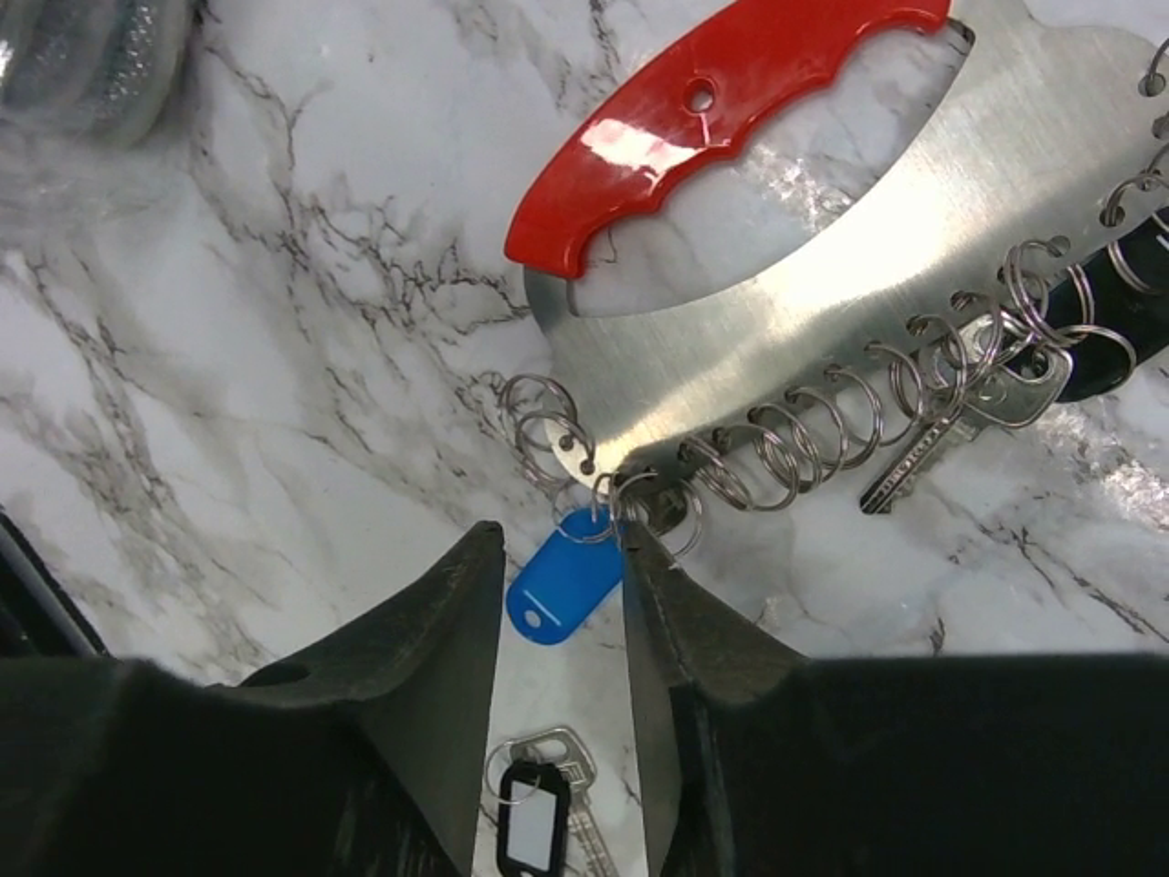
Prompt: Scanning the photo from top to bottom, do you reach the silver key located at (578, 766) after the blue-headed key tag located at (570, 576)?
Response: yes

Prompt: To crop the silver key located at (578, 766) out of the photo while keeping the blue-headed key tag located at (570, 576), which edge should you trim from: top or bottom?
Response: bottom

